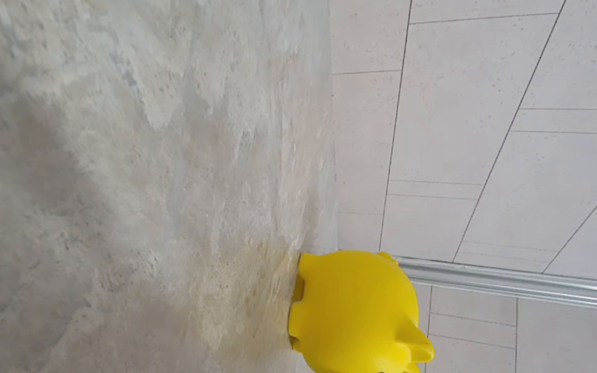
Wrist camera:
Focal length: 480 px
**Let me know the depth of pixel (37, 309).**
8.4 centimetres.

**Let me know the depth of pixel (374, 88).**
59.6 centimetres.

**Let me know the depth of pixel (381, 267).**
42.6 centimetres.

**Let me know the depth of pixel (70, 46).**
9.3 centimetres.

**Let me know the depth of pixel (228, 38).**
18.9 centimetres.

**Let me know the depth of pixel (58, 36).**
8.9 centimetres.

